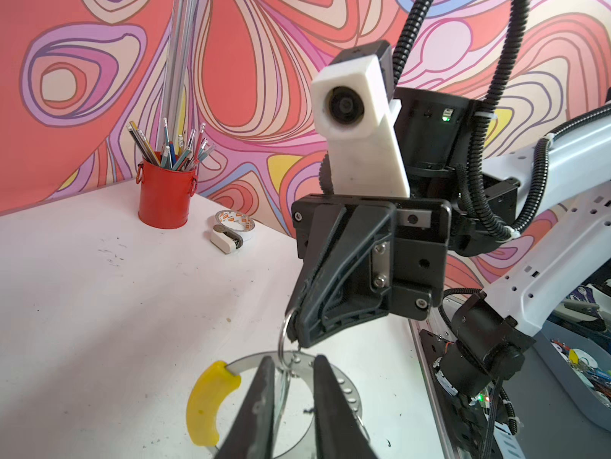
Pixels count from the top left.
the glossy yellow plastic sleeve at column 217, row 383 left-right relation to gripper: left
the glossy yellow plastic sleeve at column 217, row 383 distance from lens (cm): 12.2
